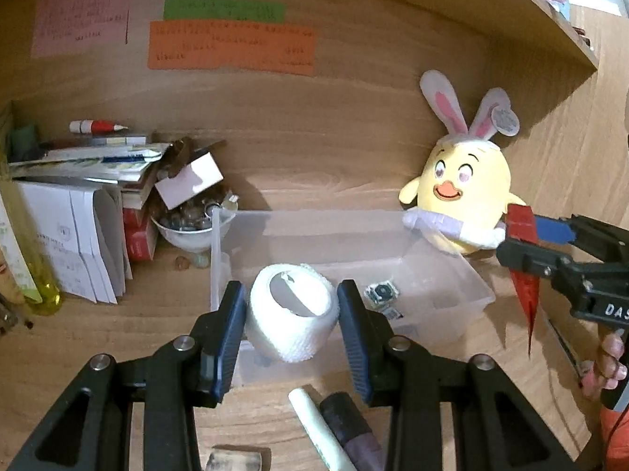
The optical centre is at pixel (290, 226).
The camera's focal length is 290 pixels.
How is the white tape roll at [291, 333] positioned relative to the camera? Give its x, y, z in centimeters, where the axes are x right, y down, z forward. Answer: 0.0, 4.3, 10.1
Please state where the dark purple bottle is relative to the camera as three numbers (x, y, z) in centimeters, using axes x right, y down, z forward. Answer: 3.4, 14.1, 17.4
